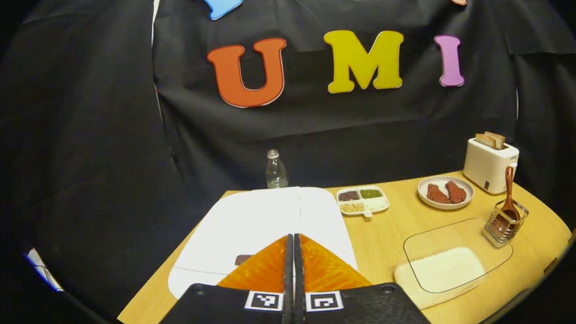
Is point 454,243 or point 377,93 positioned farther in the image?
point 377,93

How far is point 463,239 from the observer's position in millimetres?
301

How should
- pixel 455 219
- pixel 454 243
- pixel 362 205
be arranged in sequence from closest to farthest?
pixel 454 243 → pixel 455 219 → pixel 362 205

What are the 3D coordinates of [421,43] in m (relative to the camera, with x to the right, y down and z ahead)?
(0.527, -0.527, 0.563)

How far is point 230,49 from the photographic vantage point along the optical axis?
2.135ft

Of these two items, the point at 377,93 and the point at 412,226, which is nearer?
the point at 412,226

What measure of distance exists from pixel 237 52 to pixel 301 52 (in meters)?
0.238

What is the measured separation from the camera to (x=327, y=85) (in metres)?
0.700

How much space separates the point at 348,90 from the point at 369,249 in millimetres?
607

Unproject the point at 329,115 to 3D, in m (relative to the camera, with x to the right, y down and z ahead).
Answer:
(0.154, -0.197, 0.742)

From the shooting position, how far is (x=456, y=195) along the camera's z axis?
449mm

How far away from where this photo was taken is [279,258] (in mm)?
118

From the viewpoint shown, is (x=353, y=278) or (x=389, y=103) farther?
(x=389, y=103)

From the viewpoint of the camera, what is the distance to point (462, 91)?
23.68 inches

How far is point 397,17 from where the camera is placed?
20.89 inches

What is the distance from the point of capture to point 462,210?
0.398m

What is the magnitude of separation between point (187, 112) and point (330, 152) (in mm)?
597

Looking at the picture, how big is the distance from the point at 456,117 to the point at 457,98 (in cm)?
9.5

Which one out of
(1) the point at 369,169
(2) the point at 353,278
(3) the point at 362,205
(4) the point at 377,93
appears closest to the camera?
(2) the point at 353,278

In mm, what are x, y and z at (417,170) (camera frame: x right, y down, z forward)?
(571, 53, 789)

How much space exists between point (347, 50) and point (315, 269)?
77.4cm

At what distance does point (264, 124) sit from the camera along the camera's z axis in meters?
0.763

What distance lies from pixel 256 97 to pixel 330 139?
1.094 ft
